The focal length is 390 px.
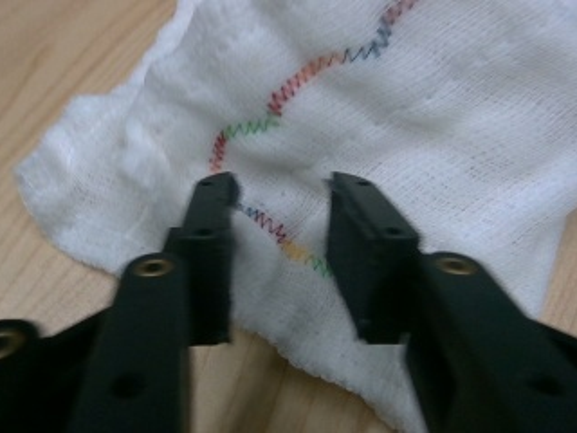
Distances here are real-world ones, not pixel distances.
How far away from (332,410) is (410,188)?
62 millimetres

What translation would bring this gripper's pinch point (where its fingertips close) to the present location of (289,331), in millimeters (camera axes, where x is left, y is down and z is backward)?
(0, 25, 19)

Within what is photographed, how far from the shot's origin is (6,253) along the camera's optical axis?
112 millimetres

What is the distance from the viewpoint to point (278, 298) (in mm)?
95

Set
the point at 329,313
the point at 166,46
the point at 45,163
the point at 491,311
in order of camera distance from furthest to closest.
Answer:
the point at 166,46, the point at 45,163, the point at 329,313, the point at 491,311

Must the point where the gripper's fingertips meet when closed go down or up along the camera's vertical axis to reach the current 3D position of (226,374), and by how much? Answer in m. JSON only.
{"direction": "down", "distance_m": 0.040}

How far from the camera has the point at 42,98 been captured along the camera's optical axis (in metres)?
0.14

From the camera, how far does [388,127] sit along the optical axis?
11.0cm

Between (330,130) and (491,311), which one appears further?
(330,130)

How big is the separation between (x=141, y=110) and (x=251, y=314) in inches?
2.67

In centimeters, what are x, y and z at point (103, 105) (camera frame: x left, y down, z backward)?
(6.0, -3.6, -12.3)

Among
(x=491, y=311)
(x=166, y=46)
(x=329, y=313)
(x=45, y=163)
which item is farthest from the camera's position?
(x=166, y=46)

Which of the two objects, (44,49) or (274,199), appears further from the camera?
(44,49)

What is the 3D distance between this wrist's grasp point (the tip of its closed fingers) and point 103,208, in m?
0.06

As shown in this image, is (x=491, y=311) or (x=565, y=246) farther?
(x=565, y=246)

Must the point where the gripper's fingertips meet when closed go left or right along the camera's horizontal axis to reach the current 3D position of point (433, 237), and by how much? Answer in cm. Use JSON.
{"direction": "right", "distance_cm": 3.6}

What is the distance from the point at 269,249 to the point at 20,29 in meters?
0.15

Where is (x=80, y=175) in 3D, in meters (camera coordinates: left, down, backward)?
(0.065, -0.013, -0.117)

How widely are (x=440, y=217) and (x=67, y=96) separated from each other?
134 millimetres

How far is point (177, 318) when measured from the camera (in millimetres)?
59

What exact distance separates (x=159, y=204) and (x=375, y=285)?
60 millimetres

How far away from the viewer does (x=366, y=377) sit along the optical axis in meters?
0.09

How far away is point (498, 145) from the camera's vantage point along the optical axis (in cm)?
11.0

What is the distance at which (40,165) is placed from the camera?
0.11 metres

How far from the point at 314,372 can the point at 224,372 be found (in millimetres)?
24

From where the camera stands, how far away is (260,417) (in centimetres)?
10.0

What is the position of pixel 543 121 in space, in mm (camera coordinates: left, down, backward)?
(-70, -26, -113)
